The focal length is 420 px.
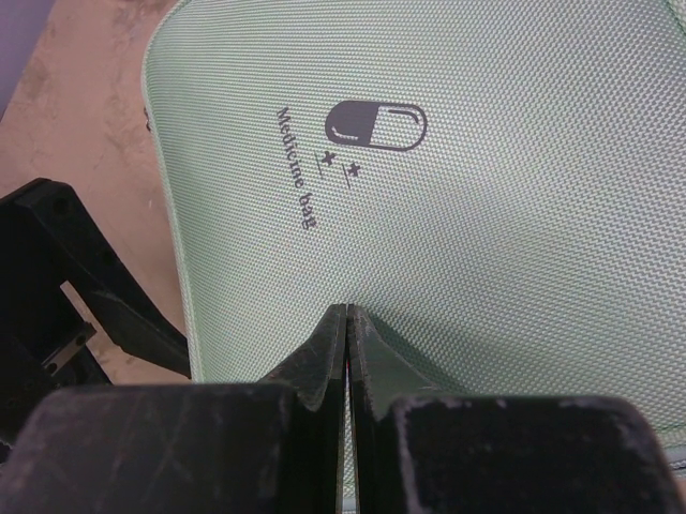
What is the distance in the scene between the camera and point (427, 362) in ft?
0.463

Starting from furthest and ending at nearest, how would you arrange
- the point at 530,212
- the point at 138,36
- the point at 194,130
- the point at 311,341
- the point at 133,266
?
the point at 138,36 → the point at 133,266 → the point at 194,130 → the point at 530,212 → the point at 311,341

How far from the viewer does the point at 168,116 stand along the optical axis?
208 millimetres

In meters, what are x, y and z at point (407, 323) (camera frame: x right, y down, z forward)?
(0.019, 0.021, 0.144)

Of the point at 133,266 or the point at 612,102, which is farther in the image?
the point at 133,266

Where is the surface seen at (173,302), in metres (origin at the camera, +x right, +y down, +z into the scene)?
(-0.141, 0.031, 0.332)

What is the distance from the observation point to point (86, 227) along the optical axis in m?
0.202

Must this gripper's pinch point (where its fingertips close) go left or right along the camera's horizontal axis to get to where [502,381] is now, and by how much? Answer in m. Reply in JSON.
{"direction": "right", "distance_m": 0.048}

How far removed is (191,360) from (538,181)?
0.547 feet

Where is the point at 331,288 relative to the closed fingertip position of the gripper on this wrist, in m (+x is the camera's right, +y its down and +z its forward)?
(-0.006, -0.009, 0.008)

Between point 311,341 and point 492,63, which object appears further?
point 492,63

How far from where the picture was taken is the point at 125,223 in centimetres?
36.5

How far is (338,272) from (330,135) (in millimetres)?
52

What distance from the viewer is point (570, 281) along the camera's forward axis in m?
0.124

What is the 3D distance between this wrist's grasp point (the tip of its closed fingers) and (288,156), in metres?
0.067

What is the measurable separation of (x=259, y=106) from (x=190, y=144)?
0.143 ft

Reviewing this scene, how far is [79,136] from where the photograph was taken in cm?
40.9

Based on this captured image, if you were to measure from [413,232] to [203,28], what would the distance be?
0.148 meters

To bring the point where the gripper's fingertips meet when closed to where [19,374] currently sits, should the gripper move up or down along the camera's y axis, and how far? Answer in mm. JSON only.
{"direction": "down", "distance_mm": 35}

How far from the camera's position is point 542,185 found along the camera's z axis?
128mm

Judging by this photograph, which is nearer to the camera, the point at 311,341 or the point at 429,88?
the point at 311,341

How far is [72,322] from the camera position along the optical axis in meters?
0.234

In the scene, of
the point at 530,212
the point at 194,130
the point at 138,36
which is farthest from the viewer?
the point at 138,36

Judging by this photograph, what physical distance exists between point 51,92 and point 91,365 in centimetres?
29.3

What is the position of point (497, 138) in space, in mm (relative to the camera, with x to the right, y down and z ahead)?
(47, -40, 134)

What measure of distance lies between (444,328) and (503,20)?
102 millimetres

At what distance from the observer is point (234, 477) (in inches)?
1.16
